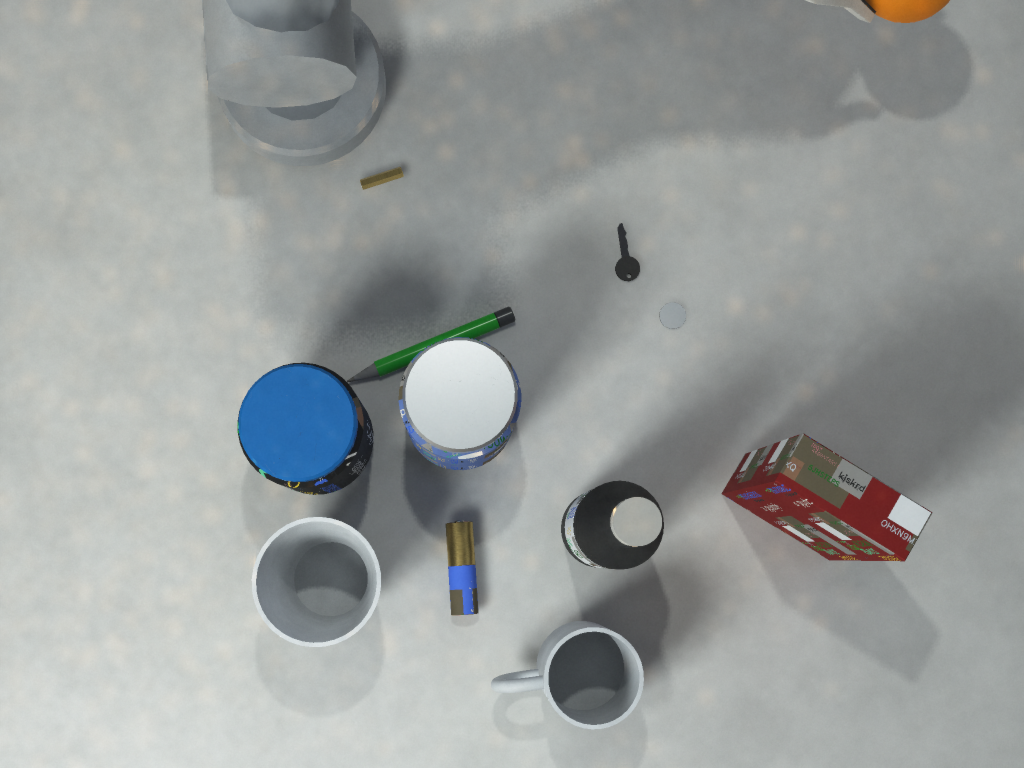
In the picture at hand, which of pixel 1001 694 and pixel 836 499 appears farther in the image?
pixel 1001 694

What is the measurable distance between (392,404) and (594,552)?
0.775ft

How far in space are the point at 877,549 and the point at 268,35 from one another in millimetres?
520

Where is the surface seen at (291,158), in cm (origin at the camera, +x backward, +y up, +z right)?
(-106.5, 17.6, -17.2)

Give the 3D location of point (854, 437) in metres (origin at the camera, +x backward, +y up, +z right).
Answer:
(-1.079, -0.042, 0.271)

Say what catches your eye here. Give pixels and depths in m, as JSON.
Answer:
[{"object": "box", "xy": [826, 502], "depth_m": 0.886}, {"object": "battery", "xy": [461, 568], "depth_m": 1.034}]

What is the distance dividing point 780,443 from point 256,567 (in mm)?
372

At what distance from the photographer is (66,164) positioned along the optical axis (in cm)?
108.3

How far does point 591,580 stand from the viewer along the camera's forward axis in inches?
41.63

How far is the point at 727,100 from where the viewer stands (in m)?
1.11

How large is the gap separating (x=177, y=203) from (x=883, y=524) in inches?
23.27

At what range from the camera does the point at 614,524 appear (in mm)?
833

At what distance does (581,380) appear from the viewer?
1077mm

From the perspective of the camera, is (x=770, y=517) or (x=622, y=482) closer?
(x=622, y=482)

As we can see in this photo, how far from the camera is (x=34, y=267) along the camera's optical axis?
3.515 feet

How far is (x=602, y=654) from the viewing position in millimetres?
1047

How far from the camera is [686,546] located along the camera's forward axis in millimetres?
1064
